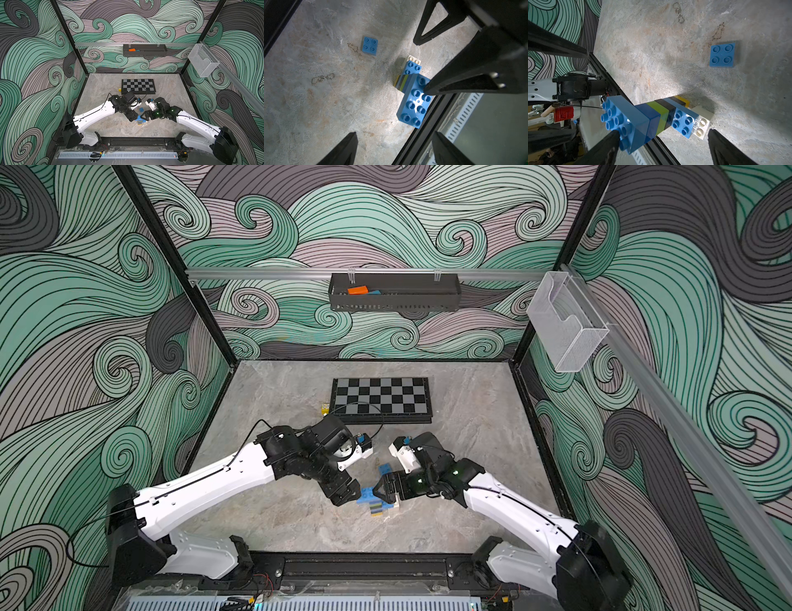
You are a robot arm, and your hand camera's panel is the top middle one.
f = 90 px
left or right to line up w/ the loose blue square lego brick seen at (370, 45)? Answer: Left.
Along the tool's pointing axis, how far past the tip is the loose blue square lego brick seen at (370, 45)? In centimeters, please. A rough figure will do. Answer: Approximately 17 centimeters.
